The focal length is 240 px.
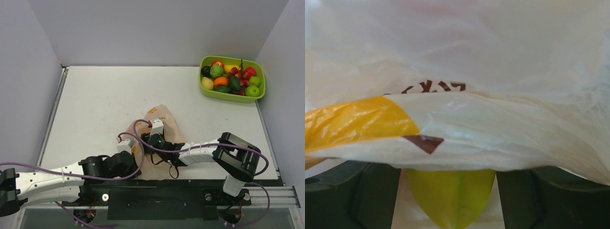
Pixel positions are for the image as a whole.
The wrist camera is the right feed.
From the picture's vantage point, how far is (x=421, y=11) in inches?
7.26

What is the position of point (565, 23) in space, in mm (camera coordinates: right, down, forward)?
(79, -67, 172)

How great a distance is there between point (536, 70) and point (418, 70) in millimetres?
90

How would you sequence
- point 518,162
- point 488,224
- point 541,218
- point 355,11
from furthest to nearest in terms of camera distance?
point 355,11 → point 488,224 → point 518,162 → point 541,218

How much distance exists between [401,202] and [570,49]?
165mm

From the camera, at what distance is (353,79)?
18.8 cm

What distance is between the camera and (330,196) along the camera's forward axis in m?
0.060

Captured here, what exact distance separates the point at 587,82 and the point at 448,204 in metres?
0.127

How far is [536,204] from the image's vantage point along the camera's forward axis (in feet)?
0.259

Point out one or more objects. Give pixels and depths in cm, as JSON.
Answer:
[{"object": "yellow-green fake fruit", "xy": [453, 188], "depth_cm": 12.4}]

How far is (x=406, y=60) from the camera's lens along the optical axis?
0.608 ft

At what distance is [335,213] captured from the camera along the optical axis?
0.204 ft

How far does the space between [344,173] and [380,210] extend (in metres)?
0.029

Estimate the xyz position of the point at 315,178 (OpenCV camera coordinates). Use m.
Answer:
(-0.048, 0.021, 0.078)

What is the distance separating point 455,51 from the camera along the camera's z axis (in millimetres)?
180

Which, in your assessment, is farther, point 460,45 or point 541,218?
point 460,45

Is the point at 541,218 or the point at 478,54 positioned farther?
the point at 478,54

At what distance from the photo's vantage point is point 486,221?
15.9 centimetres
